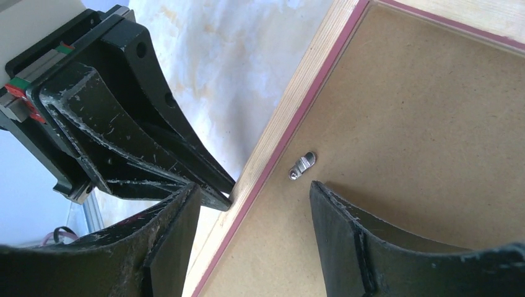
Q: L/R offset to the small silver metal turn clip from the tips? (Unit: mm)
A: right 27
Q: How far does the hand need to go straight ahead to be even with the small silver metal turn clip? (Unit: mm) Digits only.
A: 15
